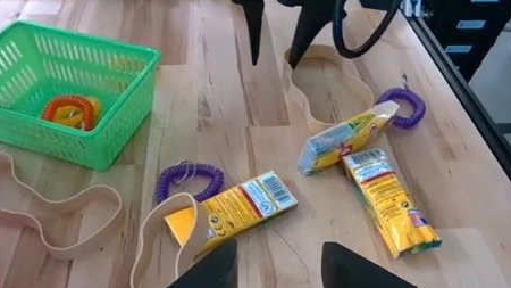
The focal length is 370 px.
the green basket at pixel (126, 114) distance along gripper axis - 21.0 centimeters
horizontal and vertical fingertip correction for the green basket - Left 10.9 centimeters / up 1.7 centimeters
